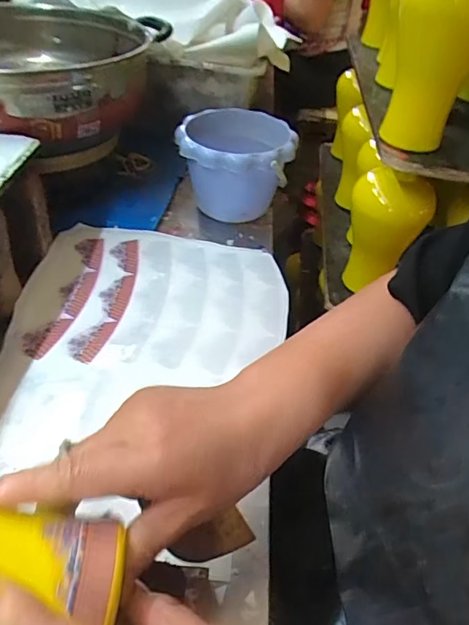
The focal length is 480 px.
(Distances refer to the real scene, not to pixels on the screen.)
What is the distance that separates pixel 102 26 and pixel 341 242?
1.625 feet

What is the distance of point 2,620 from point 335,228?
757mm

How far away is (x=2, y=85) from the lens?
495 millimetres

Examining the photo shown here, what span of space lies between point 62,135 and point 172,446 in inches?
18.39

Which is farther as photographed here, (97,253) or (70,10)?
(70,10)

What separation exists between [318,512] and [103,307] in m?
0.307

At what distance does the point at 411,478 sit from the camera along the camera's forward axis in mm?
242

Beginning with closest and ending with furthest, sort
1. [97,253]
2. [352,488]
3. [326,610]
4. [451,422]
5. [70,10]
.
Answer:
[451,422], [352,488], [326,610], [97,253], [70,10]

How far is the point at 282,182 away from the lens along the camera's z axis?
65.4cm

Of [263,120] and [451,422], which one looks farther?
[263,120]

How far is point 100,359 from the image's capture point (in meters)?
0.475

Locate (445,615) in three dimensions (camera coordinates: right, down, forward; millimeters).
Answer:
(91, 131, 210)

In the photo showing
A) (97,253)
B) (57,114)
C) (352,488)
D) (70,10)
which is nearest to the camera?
(352,488)

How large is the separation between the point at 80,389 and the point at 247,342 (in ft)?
0.573

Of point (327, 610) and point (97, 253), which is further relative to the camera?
point (97, 253)

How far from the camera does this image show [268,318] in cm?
54.0

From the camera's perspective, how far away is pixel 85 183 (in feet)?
2.218

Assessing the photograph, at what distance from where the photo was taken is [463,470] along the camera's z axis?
22.0 cm

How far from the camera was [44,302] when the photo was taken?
1.795 feet

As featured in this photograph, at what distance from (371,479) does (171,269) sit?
38.8 centimetres

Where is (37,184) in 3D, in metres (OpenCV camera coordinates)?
(-0.211, -0.137, 0.518)

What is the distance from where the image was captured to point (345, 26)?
197.4cm

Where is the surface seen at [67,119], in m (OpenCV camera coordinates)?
(-0.187, -0.217, 0.542)
